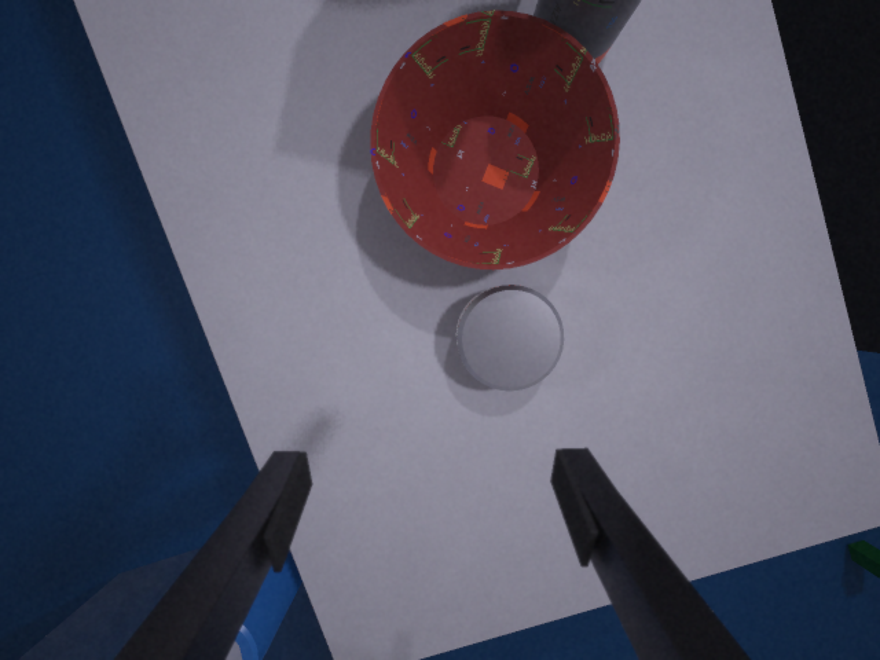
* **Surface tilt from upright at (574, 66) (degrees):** 33
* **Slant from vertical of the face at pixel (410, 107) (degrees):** 33
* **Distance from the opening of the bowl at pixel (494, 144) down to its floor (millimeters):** 58
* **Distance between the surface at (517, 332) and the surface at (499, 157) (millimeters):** 147
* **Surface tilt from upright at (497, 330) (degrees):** 90
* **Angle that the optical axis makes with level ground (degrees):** 84
